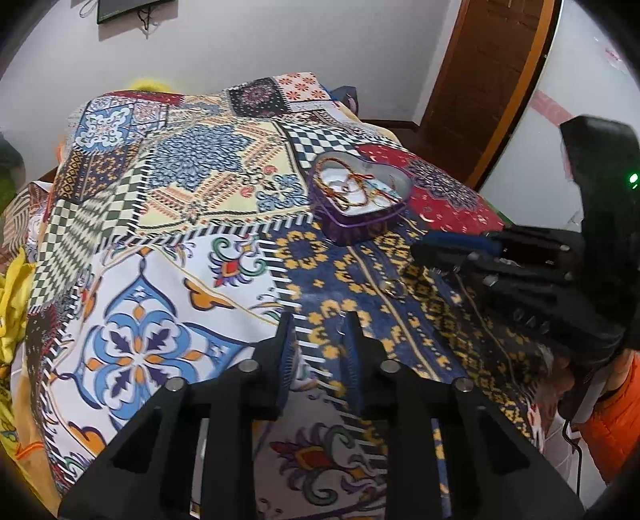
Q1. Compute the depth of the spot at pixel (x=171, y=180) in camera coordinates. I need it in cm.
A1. 21.1 cm

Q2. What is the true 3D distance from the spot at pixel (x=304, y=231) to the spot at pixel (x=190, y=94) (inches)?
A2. 51.1 in

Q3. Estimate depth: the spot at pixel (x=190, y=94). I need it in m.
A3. 0.945 m

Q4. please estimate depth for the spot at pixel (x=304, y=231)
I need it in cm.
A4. 20.9 cm

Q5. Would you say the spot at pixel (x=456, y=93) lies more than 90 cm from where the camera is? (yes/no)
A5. yes

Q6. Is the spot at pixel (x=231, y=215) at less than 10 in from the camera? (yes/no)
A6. yes

